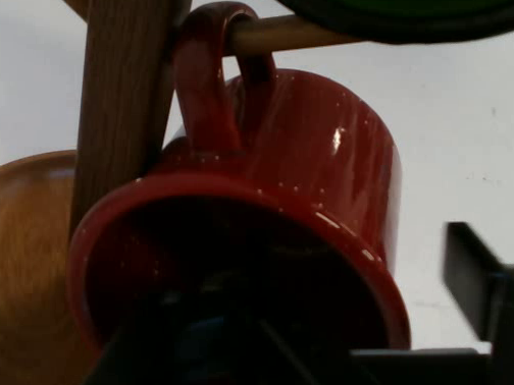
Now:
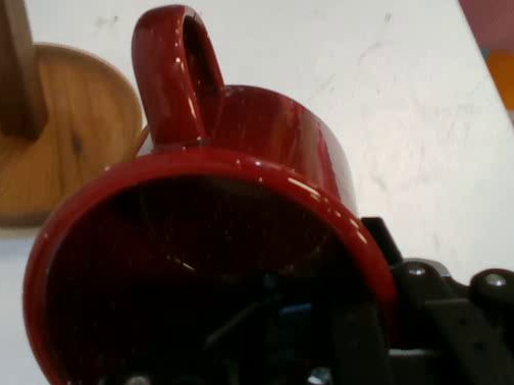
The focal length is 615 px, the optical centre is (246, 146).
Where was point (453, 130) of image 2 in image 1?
out of view
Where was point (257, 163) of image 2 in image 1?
moved
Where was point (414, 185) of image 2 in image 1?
out of view
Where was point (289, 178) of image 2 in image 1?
moved
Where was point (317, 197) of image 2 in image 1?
moved
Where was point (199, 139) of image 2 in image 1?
moved
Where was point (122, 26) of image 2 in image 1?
hidden
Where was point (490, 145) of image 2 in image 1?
out of view
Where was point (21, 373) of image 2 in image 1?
out of view
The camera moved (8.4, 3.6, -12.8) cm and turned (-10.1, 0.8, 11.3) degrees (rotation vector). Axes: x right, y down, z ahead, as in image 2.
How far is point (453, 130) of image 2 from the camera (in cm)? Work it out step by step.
In image 1: out of view, so can't triangulate
Depth ≈ 45.0 cm
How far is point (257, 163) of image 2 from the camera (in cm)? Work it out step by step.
In image 1: it moved, so can't triangulate
Depth ≈ 12.8 cm
